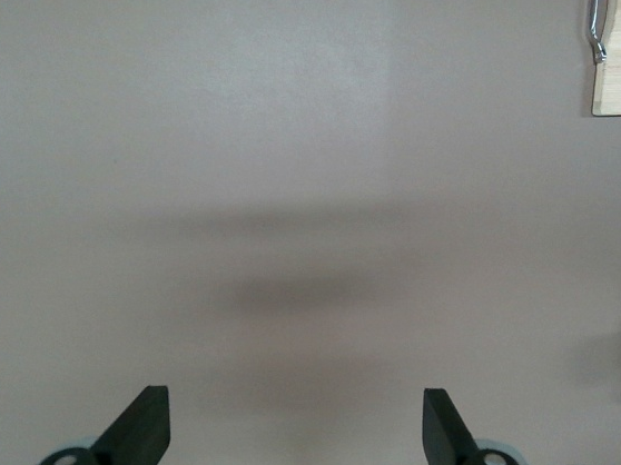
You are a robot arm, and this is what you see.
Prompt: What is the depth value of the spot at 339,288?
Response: Roughly 0.544 m

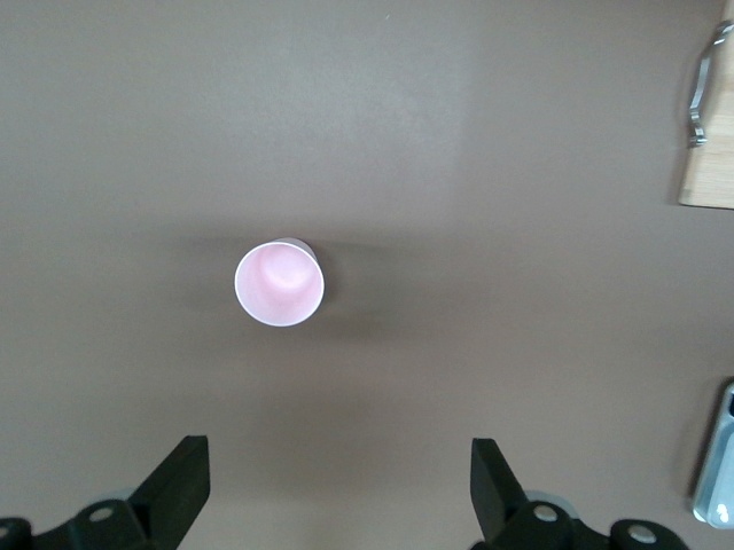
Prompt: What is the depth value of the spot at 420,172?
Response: Roughly 0.449 m

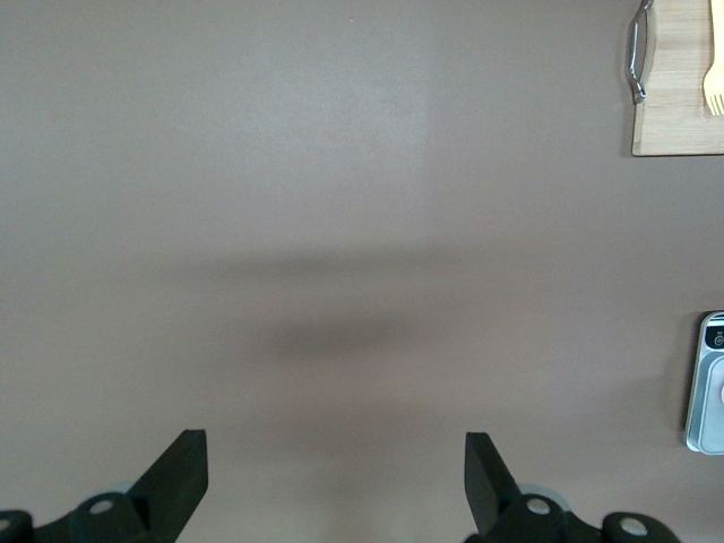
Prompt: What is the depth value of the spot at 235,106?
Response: Roughly 0.480 m

